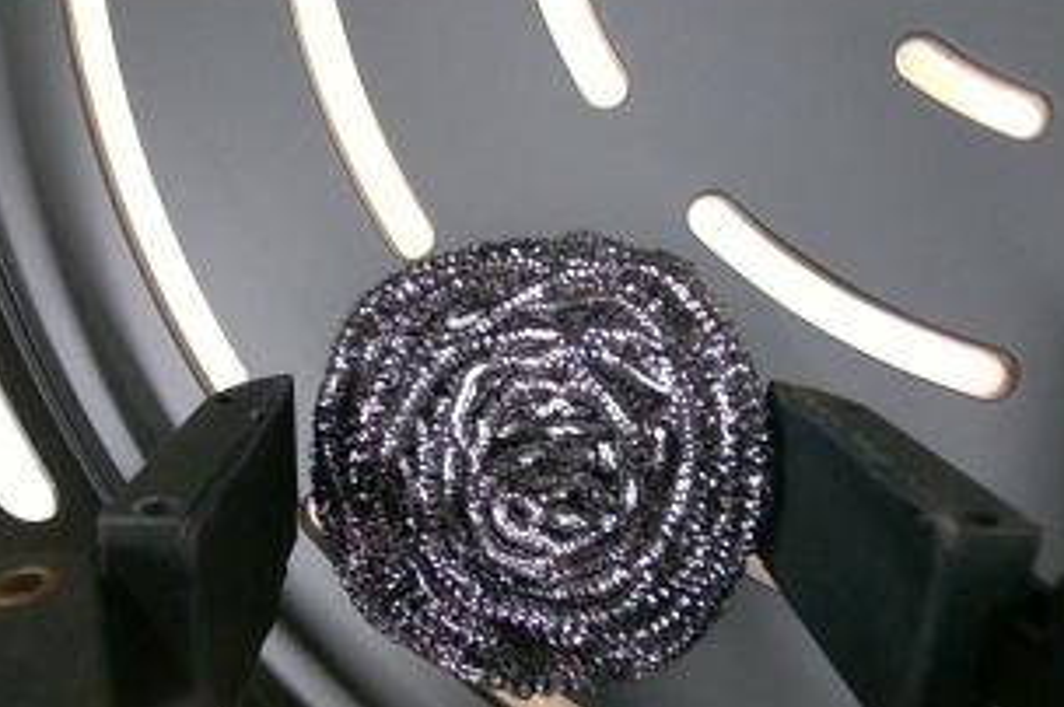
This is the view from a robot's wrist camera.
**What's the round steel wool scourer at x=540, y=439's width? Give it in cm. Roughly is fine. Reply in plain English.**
Close to 5cm.

